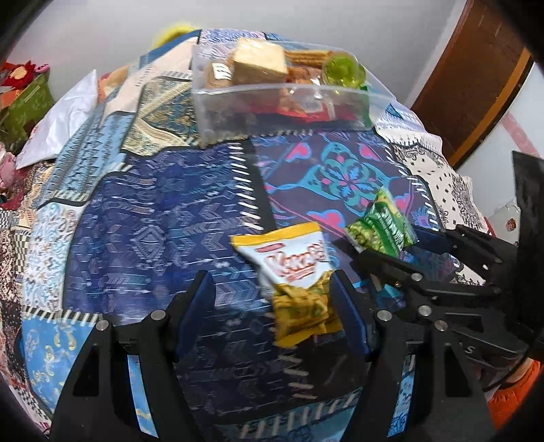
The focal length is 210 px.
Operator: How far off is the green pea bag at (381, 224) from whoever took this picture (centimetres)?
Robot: Approx. 14.4 centimetres.
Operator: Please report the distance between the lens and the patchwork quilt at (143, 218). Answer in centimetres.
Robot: Approx. 16.2 centimetres.
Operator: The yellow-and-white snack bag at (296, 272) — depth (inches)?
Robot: Approx. 4.9 inches.
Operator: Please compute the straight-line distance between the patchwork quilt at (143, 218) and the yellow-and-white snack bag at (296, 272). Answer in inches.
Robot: Approx. 5.5 inches.
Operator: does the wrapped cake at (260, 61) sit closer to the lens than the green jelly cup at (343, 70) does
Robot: Yes.
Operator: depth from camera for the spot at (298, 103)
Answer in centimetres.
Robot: Approx. 20.4 centimetres.
